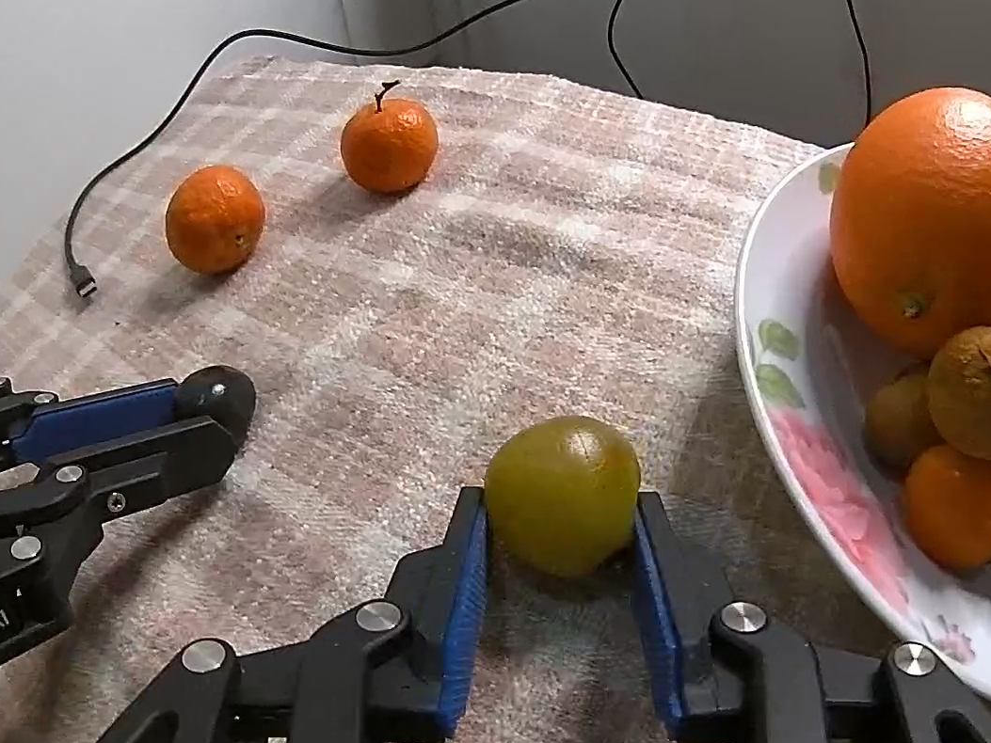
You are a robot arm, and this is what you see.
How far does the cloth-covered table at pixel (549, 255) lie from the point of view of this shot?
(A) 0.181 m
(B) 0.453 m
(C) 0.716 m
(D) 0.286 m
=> A
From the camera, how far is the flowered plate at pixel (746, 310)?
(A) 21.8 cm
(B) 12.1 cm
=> B
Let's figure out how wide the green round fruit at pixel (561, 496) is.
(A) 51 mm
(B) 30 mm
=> B
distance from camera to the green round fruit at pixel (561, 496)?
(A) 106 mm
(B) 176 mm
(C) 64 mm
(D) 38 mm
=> A
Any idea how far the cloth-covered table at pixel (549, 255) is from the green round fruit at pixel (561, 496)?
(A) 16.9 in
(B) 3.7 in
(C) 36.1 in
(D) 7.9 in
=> B
